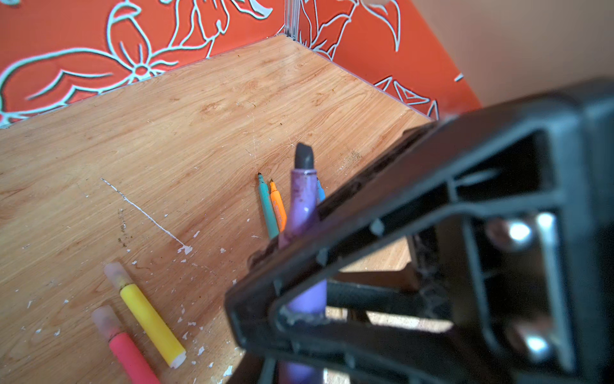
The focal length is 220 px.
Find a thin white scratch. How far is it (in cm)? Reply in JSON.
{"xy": [184, 248], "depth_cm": 27.9}
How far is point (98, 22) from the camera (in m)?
0.38
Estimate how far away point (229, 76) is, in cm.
50.4
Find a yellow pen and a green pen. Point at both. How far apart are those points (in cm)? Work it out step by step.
Yellow pen: at (169, 347), depth ≈ 21.5 cm
Green pen: at (263, 188), depth ≈ 33.2 cm
Difference across the image ≈ 16.2 cm
Depth difference = 33.2 − 21.5 = 11.7 cm
Straight-line distance = √(difference across the image² + depth difference²) = √(16.2² + 11.7²) = 20.0 cm
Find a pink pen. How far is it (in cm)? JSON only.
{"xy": [124, 349], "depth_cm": 20.9}
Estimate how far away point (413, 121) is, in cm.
50.6
